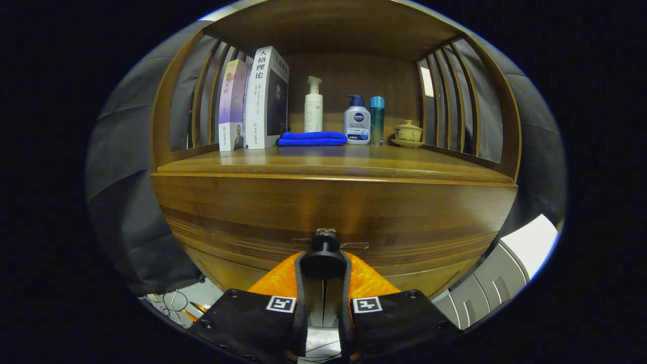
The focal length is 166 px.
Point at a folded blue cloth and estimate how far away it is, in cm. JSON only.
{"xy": [312, 138], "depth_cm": 30.1}
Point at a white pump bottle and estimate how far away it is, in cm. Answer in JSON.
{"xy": [313, 105], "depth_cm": 32.6}
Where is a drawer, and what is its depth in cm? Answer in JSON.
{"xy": [334, 230], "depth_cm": 14.9}
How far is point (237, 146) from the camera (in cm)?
28.8
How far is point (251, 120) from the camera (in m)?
0.250
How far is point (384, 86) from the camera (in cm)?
37.7
